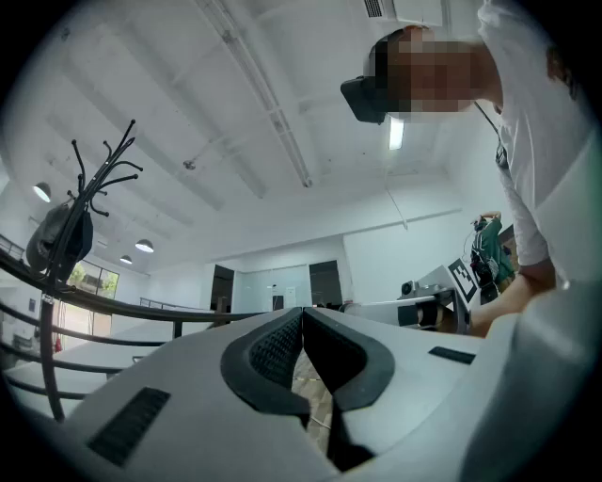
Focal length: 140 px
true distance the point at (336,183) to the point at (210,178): 322 cm.
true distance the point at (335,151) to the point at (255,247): 279 cm.
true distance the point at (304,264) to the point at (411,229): 349 cm.
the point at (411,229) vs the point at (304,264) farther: The point at (304,264).
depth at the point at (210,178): 316 cm.
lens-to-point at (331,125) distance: 223 cm.
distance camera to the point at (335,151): 272 cm.
